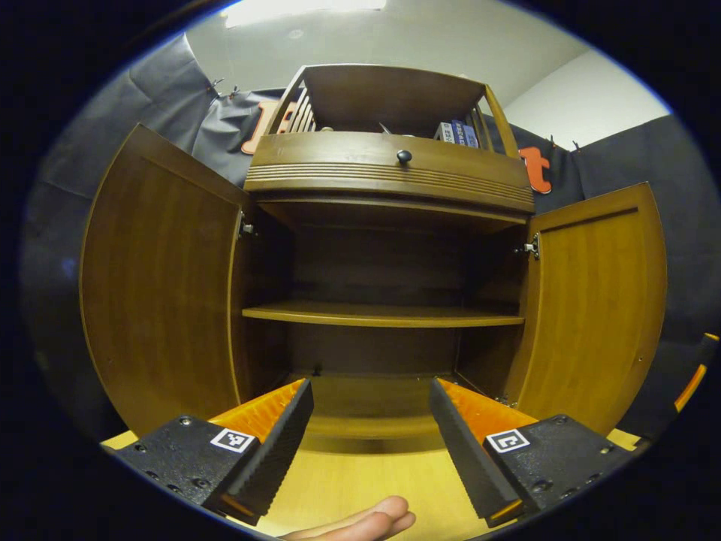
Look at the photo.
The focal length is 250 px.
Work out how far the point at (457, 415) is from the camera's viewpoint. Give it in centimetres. 9.0 centimetres
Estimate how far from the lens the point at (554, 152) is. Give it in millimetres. 677 millimetres
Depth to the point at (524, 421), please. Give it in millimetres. 68 millimetres
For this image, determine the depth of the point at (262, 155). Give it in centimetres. 27.9 centimetres
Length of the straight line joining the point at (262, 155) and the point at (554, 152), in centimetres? 114.5 centimetres
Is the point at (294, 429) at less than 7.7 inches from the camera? Yes
